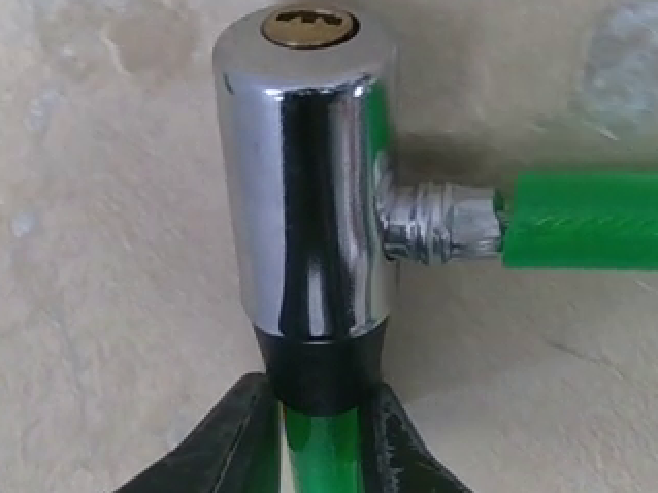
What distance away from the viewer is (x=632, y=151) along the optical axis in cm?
11.6

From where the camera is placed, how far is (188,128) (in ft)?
0.426

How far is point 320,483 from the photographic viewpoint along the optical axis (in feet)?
0.485

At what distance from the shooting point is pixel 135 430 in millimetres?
171

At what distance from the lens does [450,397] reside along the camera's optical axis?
0.485 feet

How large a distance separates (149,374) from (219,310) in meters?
0.023

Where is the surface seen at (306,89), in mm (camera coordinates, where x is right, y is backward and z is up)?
(-2, -100, 18)

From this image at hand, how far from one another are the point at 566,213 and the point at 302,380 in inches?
1.76

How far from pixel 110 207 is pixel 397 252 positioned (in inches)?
1.95

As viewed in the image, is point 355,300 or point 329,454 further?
point 329,454

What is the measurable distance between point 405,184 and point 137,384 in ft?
0.225

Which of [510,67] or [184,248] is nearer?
[510,67]

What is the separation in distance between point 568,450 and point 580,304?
3.2cm

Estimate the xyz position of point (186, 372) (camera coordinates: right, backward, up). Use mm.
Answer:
(-25, -159, -22)

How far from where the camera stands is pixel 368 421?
0.121 meters

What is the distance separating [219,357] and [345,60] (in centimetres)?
6.9

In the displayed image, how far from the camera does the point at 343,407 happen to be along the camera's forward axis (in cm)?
13.4

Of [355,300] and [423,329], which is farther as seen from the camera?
[423,329]

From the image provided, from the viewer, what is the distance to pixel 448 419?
0.495 ft

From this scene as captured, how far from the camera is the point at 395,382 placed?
0.149 metres

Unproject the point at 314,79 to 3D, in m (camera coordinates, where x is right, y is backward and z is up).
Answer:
(-0.001, -0.100, 0.019)
